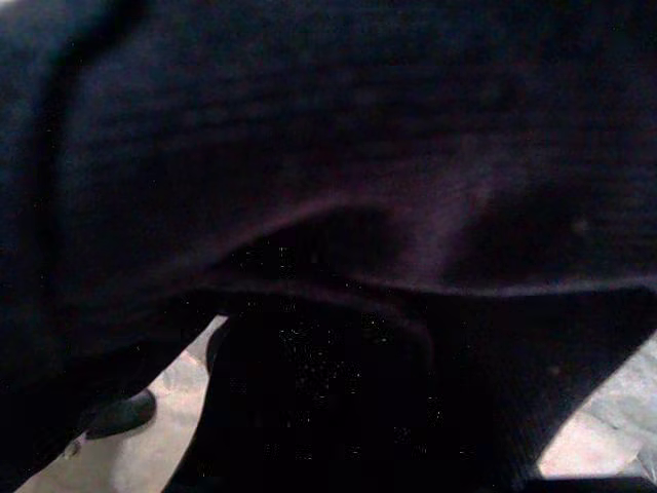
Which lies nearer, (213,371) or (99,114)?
(99,114)

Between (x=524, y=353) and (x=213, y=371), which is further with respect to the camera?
(x=213, y=371)

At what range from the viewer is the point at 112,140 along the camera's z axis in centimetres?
5.6

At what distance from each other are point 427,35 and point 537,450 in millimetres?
63

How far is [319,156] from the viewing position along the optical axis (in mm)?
57

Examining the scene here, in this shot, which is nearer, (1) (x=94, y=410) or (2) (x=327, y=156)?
(2) (x=327, y=156)

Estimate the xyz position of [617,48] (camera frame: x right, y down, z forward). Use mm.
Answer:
(36, -24, 52)

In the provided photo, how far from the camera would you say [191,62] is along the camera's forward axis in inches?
2.14

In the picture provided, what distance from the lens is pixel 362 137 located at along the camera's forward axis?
56 millimetres

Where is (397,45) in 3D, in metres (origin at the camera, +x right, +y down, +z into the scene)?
(0.009, -0.025, 0.054)

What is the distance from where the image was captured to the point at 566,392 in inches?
2.61

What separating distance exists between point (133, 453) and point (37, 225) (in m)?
0.681

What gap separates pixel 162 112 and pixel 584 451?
1.023 metres

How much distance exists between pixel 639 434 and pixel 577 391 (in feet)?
3.451

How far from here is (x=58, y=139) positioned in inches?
2.16

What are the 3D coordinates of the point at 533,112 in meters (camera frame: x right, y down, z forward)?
(0.027, -0.017, 0.055)

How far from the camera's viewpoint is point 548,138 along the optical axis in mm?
56

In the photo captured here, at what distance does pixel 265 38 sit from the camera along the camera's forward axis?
0.054m

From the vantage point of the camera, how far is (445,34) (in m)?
0.053

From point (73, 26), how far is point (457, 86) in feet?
0.168
